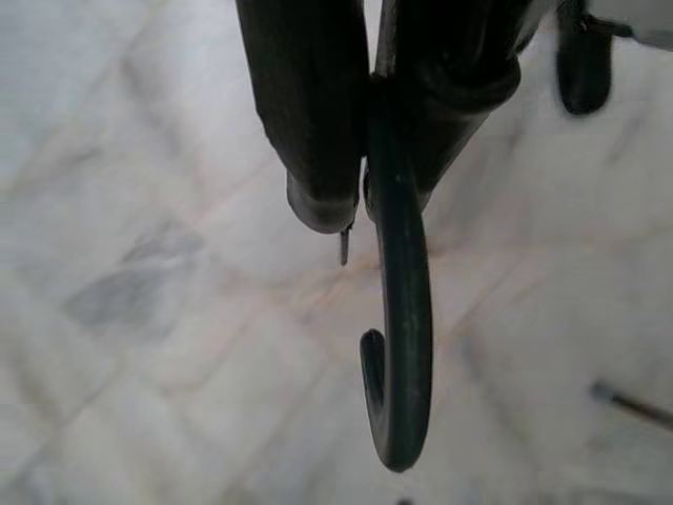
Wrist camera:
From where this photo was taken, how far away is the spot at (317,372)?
27.1 in
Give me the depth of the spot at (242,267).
26.2 in
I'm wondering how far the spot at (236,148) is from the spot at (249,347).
12.4 in
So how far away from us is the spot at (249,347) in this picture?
26.9 in
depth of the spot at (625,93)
23.9 in
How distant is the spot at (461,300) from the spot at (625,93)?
15.0 in
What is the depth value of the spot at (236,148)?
25.2 in
